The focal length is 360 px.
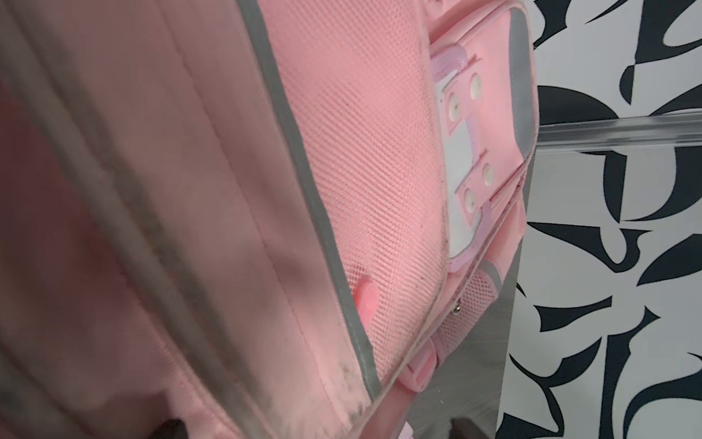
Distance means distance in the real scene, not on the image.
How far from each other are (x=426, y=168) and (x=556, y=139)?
0.648 meters

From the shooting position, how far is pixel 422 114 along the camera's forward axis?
160mm

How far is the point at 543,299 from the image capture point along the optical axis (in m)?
0.667

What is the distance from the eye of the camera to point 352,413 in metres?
0.134

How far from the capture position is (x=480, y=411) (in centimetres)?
51.6

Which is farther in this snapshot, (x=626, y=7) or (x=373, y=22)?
(x=626, y=7)

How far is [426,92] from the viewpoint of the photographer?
162mm

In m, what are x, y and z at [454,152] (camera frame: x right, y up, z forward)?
(0.057, 0.035, 0.214)

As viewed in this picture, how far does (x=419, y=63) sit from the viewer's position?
15.6 cm

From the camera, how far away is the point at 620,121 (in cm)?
65.8

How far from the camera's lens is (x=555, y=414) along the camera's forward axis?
0.615 m

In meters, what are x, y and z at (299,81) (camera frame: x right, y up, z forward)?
(-0.016, 0.038, 0.106)

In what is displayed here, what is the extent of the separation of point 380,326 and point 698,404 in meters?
0.635

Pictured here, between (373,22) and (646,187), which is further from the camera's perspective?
(646,187)

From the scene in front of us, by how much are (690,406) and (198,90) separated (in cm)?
74.0

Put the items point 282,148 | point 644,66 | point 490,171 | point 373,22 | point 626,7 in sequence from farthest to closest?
point 644,66, point 626,7, point 490,171, point 373,22, point 282,148

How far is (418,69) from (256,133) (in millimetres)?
91

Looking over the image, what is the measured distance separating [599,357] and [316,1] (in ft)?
2.276

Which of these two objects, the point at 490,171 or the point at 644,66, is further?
the point at 644,66

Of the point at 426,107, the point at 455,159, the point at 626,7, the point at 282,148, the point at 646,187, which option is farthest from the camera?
the point at 646,187

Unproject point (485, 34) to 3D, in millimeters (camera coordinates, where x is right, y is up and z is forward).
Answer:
(80, 105, 235)

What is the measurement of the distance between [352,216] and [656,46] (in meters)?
0.561

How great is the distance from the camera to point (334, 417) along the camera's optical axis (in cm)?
12.6
